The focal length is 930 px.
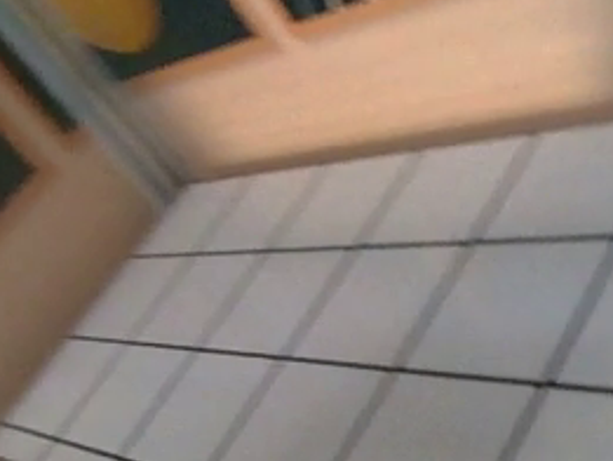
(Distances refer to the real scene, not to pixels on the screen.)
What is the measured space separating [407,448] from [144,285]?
402 mm

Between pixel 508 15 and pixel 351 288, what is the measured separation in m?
0.20

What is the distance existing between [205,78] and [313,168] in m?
0.13

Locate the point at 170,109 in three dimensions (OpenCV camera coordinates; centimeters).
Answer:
(-13.1, -11.4, 89.5)

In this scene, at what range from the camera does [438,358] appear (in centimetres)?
52.2

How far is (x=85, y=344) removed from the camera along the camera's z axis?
80.4cm

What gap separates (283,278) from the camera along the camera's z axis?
68.8 cm

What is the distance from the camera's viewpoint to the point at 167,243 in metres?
0.86

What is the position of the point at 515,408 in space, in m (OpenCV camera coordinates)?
(0.103, 0.088, 0.461)

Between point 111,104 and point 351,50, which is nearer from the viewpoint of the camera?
point 351,50

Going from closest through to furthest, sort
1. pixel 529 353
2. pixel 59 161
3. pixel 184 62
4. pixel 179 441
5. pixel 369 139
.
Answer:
1. pixel 529 353
2. pixel 179 441
3. pixel 369 139
4. pixel 184 62
5. pixel 59 161

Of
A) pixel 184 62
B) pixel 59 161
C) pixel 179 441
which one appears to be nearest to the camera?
pixel 179 441

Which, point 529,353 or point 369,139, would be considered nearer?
point 529,353

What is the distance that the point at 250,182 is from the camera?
84.9 cm

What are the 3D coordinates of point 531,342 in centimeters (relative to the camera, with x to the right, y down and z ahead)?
(11.6, 5.9, 48.9)

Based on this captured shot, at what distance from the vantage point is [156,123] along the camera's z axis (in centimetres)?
92.6

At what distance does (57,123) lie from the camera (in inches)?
35.56

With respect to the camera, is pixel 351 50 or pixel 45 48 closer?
pixel 351 50

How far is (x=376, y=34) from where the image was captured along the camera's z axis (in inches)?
26.82

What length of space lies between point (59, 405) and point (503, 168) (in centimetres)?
40.0

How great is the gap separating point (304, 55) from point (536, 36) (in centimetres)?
19.5

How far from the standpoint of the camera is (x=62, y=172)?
90.4 cm

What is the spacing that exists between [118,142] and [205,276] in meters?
0.23
